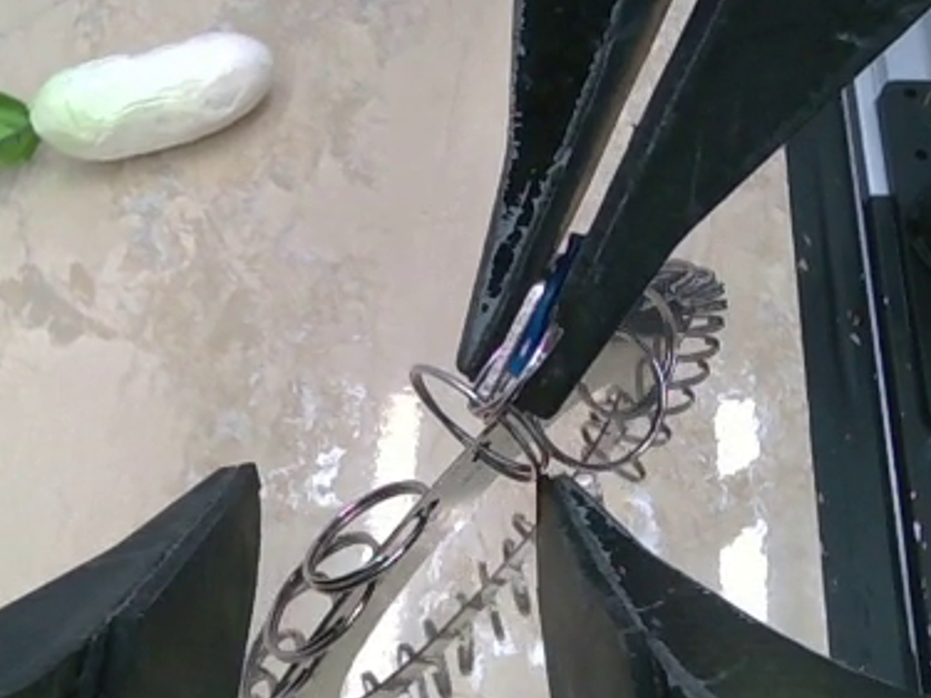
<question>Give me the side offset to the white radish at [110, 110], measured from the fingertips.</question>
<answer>Left by 16.5 cm.</answer>
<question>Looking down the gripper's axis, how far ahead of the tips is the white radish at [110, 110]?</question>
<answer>34.0 cm.</answer>
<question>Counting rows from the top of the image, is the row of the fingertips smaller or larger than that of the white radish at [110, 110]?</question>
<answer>Larger.</answer>
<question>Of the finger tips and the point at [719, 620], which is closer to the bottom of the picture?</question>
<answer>The point at [719, 620].</answer>
